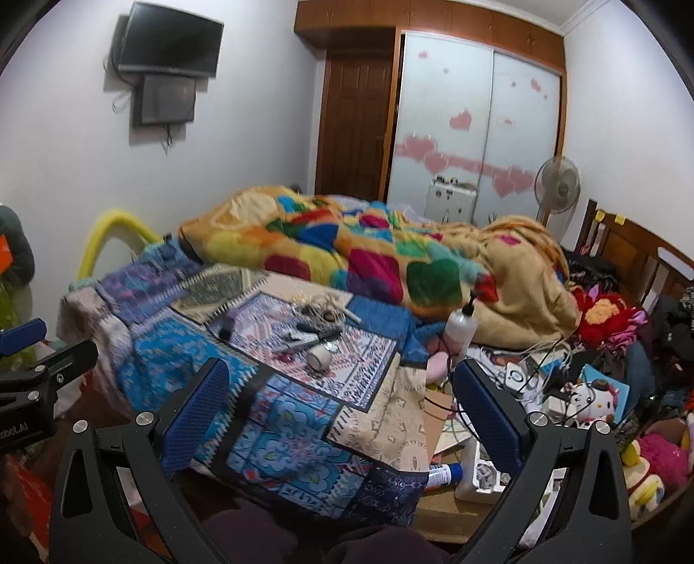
Which is nearer to us in this shot, the spot at [402, 354] or the spot at [529, 128]?
spot at [402, 354]
which is nearer, the spot at [490, 296] or the spot at [249, 494]
spot at [249, 494]
Which is closest to the camera between the spot at [469, 283] and the spot at [258, 170]?
spot at [469, 283]
What's the camera depth reading for the spot at [272, 486] in mm? Leave out the unit.
309
what's the real distance the spot at [272, 486] to the spot at [490, 296]
Use mm. Leave out the unit.
669
